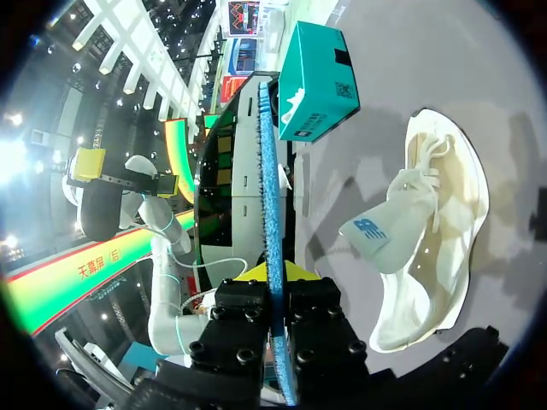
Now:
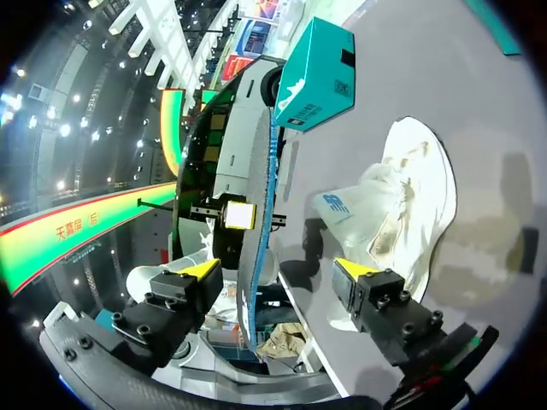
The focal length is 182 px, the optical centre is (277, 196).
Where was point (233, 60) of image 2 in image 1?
[228, 81]
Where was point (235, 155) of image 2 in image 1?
[247, 175]
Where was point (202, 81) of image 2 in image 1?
[201, 107]
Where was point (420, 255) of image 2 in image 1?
[461, 262]
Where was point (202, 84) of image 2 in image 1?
[202, 110]
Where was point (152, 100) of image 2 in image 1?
[156, 133]
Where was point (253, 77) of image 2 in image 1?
[250, 94]
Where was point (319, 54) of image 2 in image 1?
[312, 58]
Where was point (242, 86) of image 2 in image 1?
[241, 106]
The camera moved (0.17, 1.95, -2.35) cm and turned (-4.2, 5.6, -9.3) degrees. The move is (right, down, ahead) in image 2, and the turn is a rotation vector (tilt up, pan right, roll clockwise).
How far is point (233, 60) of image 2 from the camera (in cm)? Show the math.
Same point in image 1: (228, 81)
Lens distortion: too large to triangulate
Estimated depth ≈ 543.5 cm
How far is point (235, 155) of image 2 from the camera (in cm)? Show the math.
Same point in image 1: (247, 175)
Lens distortion: small
Without the rotation = (247, 175) rotated by (4.2, -5.6, 9.3) degrees = (233, 155)
Parallax in x = 233 − 235 = -2 px, too small to triangulate
Estimated depth ≈ 253.5 cm
